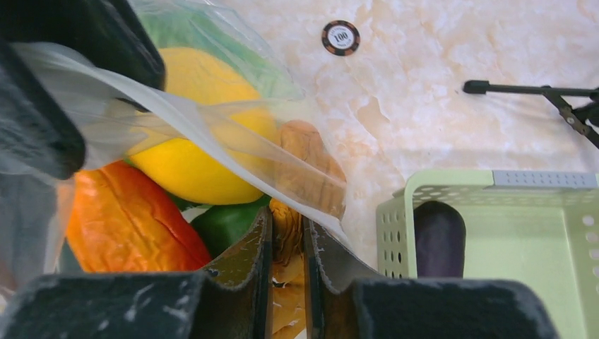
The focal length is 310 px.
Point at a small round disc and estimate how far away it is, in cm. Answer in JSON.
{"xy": [340, 32], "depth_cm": 31.0}
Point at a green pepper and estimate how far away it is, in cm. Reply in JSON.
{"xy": [221, 225], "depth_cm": 14.7}
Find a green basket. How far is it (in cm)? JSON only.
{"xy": [529, 211], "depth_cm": 29.2}
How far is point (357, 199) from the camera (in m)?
0.279
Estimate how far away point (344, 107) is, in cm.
29.6
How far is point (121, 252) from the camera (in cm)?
11.3
